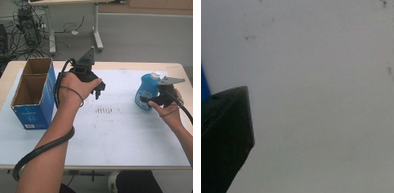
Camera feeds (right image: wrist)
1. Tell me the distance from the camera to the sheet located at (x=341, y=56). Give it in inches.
10.2 inches
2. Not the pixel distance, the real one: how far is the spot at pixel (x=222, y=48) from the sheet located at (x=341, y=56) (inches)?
4.6 inches
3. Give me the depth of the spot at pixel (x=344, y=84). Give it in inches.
10.5 inches
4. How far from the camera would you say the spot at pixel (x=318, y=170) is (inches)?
11.5 inches
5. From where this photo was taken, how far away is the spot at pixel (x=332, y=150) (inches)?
11.2 inches
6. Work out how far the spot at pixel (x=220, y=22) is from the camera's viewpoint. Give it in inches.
10.7 inches
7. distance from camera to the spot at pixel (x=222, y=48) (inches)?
10.9 inches
